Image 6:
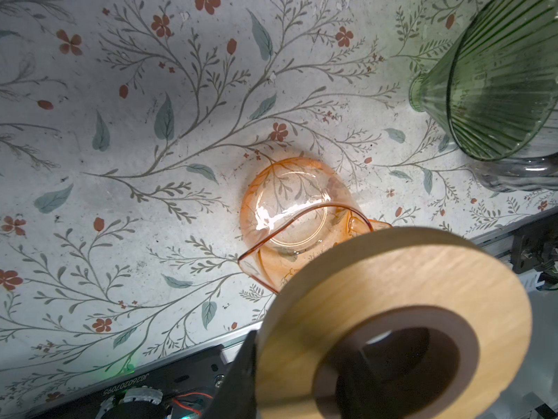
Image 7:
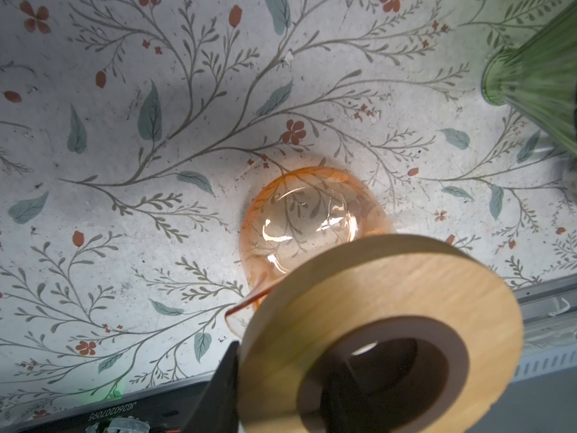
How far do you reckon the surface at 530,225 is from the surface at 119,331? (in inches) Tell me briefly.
14.0in or so.
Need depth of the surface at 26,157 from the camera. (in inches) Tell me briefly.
About 5.6in.
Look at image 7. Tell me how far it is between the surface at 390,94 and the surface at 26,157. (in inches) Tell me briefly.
~9.1in
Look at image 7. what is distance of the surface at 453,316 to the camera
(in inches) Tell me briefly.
Approximately 3.0in.
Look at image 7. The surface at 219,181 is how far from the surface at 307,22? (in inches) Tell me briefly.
4.1in or so.
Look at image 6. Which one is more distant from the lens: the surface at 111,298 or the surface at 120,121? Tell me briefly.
Looks like the surface at 111,298.
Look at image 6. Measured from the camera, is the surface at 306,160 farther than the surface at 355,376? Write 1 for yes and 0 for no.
1
